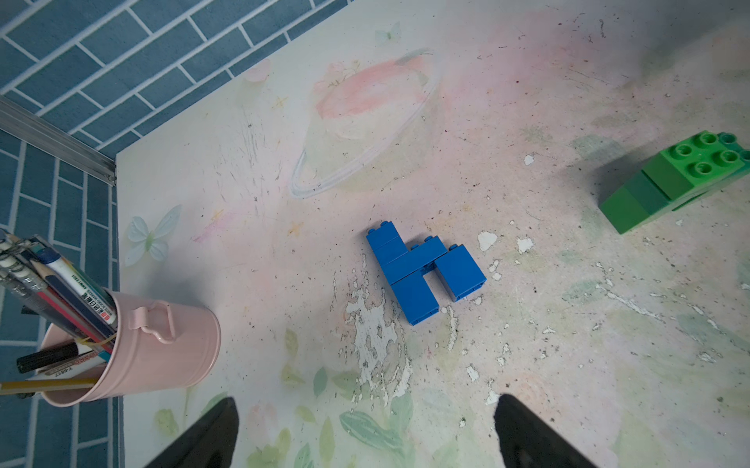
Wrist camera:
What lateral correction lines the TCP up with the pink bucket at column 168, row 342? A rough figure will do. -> Estimate: 8 in to the left.
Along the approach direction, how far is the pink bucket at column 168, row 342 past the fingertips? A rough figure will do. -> 5 in.
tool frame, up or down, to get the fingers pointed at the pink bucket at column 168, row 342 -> It's down.
